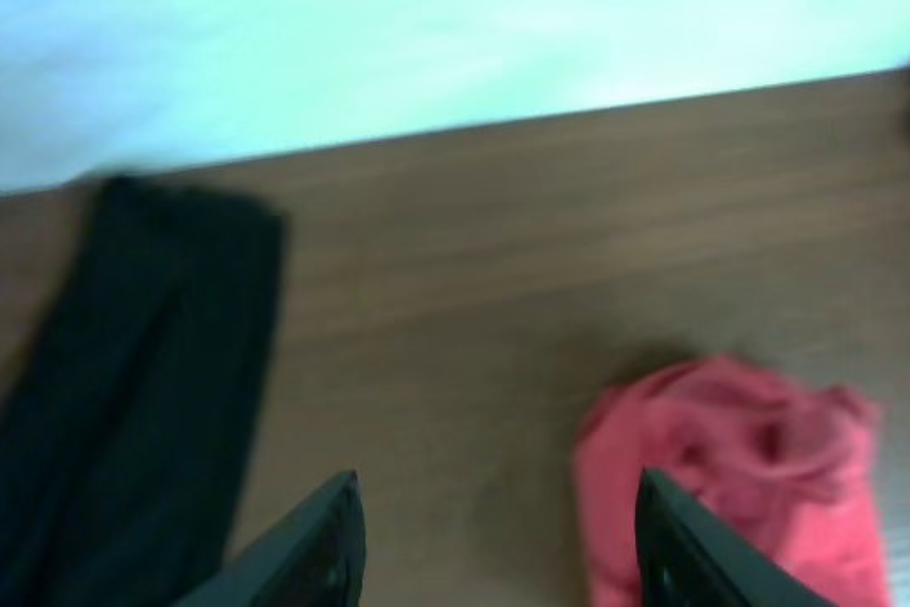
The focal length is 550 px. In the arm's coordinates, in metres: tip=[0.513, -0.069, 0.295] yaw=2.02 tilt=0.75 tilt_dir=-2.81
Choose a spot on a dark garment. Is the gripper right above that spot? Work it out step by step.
Dark garment: pixel (100, 506)
Where the gripper would land: (451, 474)
Offset right in the image ≈ -0.215 m
Offset up in the image ≈ -0.021 m
Image right, in the arm's axes = (cos(yaw), sin(yaw)) = (cos(2.02), sin(2.02)) = (-0.434, 0.901)
Image up, in the arm's axes = (-sin(yaw), cos(yaw)) = (-0.901, -0.434)
Move = offset right × image right + offset up × image up = -0.215 × (-0.434, 0.901) + (-0.021) × (-0.901, -0.434) = (0.112, -0.185) m
Target = tip + move = (0.513, -0.069) + (0.112, -0.185) = (0.625, -0.254) m
Distance to move = √(0.112² + (-0.185)²) = 0.216 m
Lined up (within 0.02 m)? 0.216 ≥ 0.02, so no
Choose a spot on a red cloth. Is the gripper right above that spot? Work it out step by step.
Red cloth: pixel (759, 440)
Where the gripper would land: (451, 474)
Offset right in the image ≈ 0.179 m
Offset up in the image ≈ 0.021 m
Image right, in the arm's axes = (cos(yaw), sin(yaw)) = (cos(2.02), sin(2.02)) = (-0.434, 0.901)
Image up, in the arm's axes = (-sin(yaw), cos(yaw)) = (-0.901, -0.434)
Move = offset right × image right + offset up × image up = 0.179 × (-0.434, 0.901) + 0.021 × (-0.901, -0.434) = (-0.097, 0.152) m
Target = tip + move = (0.513, -0.069) + (-0.097, 0.152) = (0.416, 0.083) m
Distance to move = √((-0.097)² + 0.152²) = 0.180 m
Lined up (within 0.02 m)? 0.180 ≥ 0.02, so no
